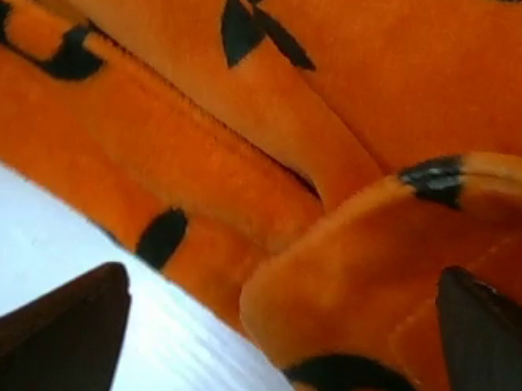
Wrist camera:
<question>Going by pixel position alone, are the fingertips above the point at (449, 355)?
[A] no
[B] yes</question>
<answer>B</answer>
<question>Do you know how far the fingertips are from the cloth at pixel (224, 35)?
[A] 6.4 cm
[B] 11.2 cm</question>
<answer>A</answer>
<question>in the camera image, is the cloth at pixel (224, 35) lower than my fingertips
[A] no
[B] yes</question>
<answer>A</answer>
